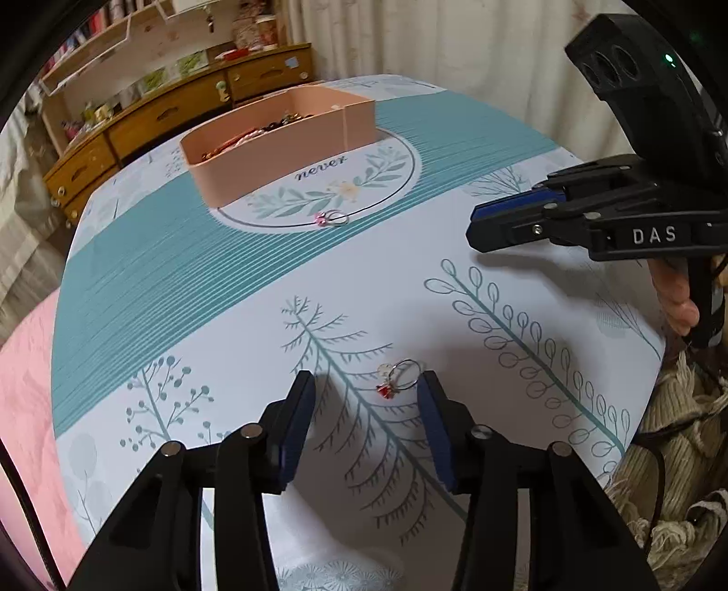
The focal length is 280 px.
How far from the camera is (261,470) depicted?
6.4 centimetres

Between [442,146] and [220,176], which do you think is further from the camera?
[442,146]

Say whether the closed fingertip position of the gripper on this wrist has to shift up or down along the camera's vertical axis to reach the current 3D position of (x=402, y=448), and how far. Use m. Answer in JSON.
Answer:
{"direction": "down", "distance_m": 0.028}

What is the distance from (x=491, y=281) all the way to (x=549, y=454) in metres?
0.12

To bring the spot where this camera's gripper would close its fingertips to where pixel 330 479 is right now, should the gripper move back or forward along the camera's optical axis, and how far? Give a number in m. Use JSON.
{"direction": "back", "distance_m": 0.024}

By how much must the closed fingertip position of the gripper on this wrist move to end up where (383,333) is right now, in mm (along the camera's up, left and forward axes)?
(22, -11, 12)

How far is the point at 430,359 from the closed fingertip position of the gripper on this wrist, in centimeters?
3.5

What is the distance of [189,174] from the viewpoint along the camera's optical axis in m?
0.25

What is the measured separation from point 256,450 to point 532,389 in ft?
0.43

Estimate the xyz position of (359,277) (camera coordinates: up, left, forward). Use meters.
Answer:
(0.018, 0.002, 0.161)

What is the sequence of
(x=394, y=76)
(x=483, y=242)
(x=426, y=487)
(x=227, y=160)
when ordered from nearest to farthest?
(x=426, y=487)
(x=483, y=242)
(x=227, y=160)
(x=394, y=76)

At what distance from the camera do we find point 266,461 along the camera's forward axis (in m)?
0.07

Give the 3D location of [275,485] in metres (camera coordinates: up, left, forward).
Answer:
(-0.048, 0.024, 0.063)

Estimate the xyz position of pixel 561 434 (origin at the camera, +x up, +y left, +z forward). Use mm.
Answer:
(-66, -104, 108)

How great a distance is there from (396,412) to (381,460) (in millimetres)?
24

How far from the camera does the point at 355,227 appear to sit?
0.602ft

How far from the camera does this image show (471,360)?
5.24 inches

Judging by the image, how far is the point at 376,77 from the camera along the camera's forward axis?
1.454ft

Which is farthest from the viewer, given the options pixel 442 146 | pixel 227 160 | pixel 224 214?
pixel 442 146

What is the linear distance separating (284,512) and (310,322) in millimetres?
98

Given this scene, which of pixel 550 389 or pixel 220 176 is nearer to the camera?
pixel 550 389

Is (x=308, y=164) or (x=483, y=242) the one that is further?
(x=308, y=164)

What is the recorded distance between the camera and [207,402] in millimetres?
124

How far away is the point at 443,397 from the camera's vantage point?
0.310 ft

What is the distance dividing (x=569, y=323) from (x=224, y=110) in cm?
118.4

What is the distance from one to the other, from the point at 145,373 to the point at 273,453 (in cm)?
12.6

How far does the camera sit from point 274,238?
18.1 cm
